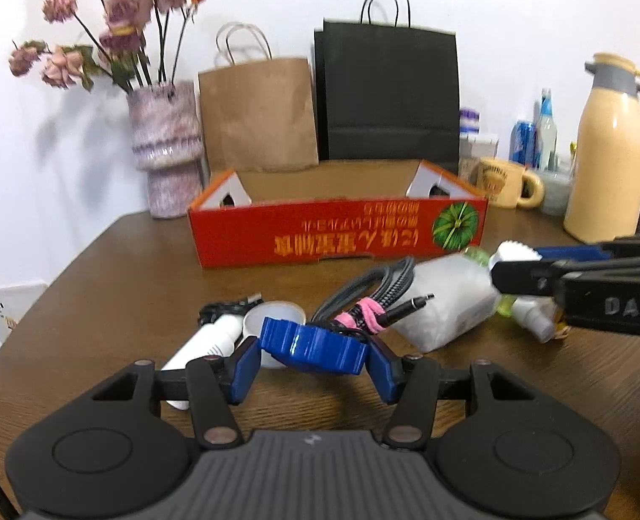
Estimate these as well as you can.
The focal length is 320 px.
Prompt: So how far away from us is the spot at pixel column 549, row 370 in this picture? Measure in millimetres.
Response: 180 millimetres

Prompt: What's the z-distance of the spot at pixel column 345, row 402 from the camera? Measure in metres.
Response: 0.18 metres

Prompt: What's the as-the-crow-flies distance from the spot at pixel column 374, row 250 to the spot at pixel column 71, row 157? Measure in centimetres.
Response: 69 centimetres

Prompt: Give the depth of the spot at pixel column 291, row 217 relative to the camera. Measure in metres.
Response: 0.32 metres

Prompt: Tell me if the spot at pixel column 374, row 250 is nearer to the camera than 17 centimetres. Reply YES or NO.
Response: NO

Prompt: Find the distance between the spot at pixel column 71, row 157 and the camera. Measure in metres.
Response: 0.53 metres

